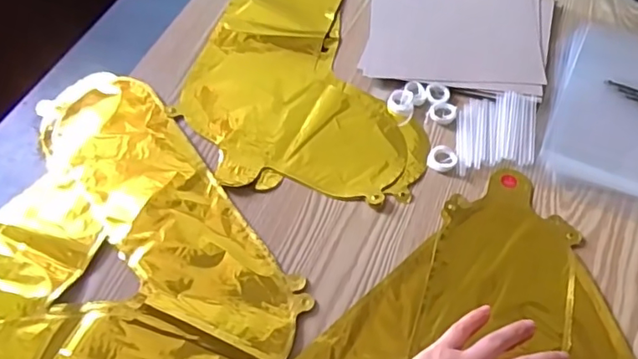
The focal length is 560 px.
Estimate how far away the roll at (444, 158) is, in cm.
53.7
